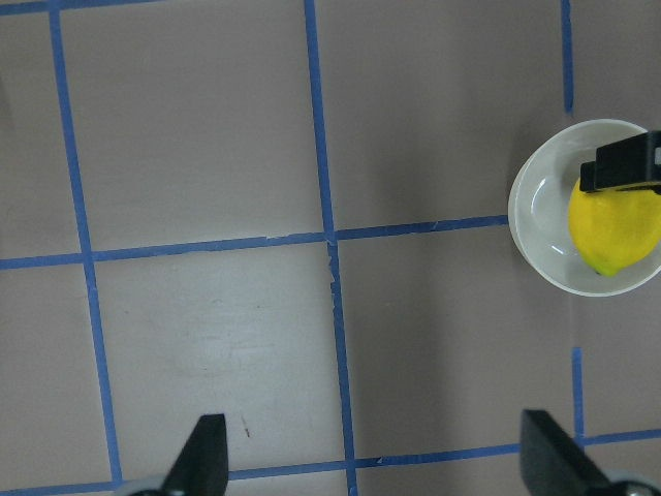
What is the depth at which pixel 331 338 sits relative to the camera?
19.09 inches

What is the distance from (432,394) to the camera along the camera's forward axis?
49.3 centimetres

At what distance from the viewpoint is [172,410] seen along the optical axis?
489 mm

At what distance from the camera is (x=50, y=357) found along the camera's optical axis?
47.9 centimetres

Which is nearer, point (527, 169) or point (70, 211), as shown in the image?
point (527, 169)

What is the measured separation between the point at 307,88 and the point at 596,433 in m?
0.462

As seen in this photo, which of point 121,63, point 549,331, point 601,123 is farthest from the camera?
point 549,331

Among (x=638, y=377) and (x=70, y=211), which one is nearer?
(x=70, y=211)

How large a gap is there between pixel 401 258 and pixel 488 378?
0.155m

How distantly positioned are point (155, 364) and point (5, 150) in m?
0.251

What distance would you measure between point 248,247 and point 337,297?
0.101 m

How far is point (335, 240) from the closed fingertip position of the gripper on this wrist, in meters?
0.321

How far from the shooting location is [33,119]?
0.454m

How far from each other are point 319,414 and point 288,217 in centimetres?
20.5

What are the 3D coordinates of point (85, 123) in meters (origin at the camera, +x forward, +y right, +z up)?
(0.456, -0.236, 0.120)

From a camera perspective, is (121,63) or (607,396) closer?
(121,63)

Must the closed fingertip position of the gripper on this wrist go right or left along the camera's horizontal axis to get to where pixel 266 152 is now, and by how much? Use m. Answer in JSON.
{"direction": "left", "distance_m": 0.077}

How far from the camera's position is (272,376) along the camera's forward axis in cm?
48.8

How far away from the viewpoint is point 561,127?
469 mm

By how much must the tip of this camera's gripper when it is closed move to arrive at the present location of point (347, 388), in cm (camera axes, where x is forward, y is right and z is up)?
(33.0, 0.2, -8.4)

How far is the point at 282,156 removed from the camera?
0.465 m

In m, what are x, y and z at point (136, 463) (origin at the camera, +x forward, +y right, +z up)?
(0.494, -0.203, -0.221)

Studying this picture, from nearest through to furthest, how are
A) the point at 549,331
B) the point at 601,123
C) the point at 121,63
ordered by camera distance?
the point at 601,123 → the point at 121,63 → the point at 549,331

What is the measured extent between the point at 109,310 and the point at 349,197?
0.263 m

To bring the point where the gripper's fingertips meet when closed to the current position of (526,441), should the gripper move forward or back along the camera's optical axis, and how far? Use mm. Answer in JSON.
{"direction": "back", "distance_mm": 20}

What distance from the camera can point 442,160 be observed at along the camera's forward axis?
1.539ft

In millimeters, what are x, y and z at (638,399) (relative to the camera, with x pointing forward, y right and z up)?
(500, 320, -156)
